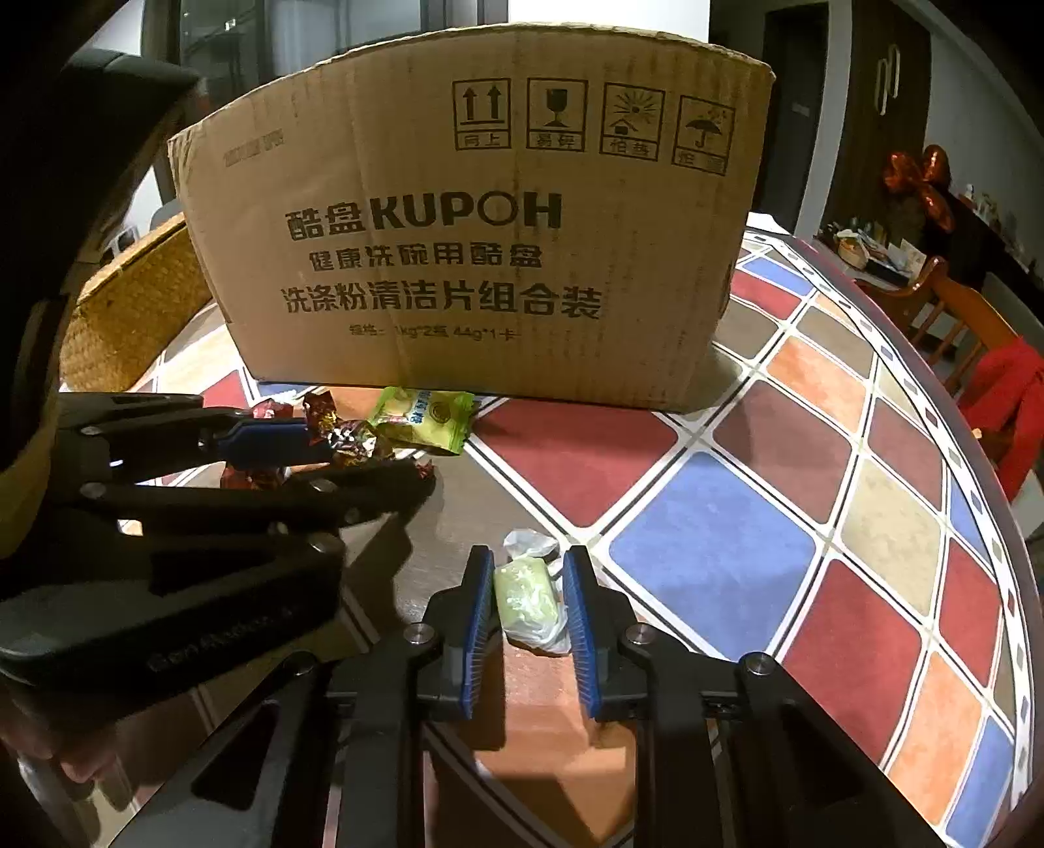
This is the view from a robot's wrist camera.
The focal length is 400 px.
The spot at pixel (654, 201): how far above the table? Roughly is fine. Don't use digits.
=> Four inches
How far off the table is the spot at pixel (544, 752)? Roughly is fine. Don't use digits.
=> Zero inches
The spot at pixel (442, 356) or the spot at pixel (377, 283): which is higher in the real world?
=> The spot at pixel (377, 283)
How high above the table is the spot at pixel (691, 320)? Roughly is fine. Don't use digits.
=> Two inches
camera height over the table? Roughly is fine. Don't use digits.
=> Five inches
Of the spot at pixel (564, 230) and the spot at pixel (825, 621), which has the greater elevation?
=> The spot at pixel (564, 230)
